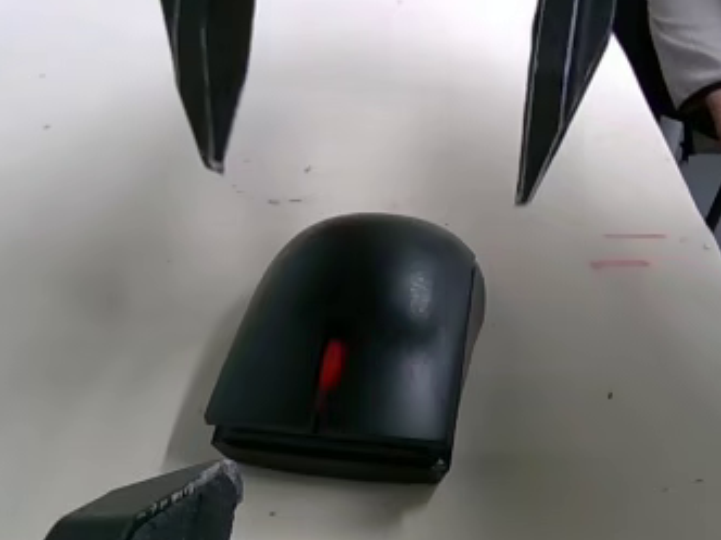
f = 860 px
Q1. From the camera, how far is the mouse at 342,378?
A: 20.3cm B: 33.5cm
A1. A

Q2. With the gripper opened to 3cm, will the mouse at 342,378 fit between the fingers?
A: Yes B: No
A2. B

